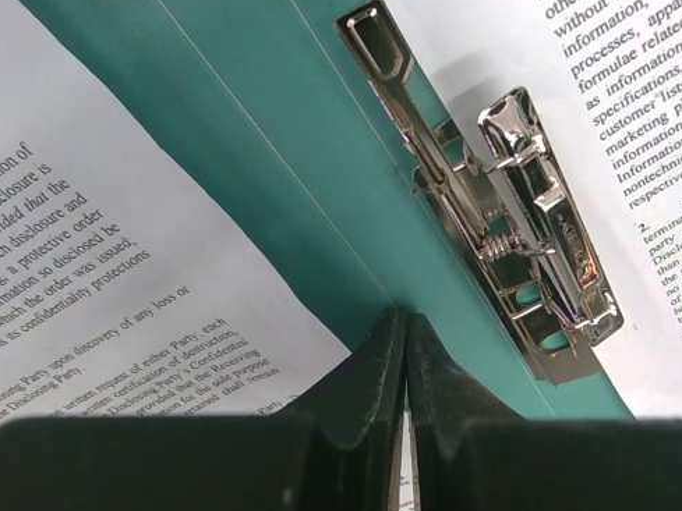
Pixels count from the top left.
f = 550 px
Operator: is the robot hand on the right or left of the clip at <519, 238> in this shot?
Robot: left
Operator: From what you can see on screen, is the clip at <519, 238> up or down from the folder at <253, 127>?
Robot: down
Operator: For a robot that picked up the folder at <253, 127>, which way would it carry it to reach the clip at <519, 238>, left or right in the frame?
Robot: right
